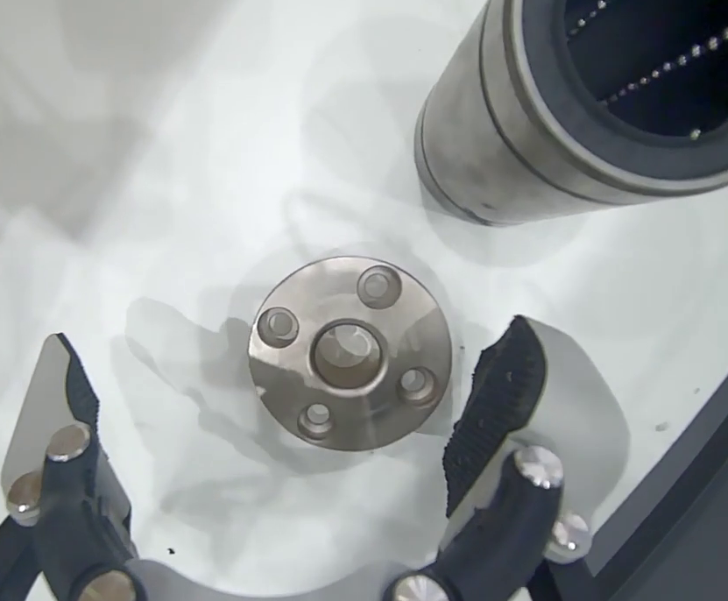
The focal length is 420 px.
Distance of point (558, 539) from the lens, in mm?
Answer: Around 75mm
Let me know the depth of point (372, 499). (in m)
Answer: Around 0.148m
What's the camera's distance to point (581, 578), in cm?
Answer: Around 7.7cm
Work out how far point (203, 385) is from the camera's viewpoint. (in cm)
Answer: Around 13.9cm
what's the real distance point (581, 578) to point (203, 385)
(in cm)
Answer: Around 11.6cm
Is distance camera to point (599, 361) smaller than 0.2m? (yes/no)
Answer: Yes
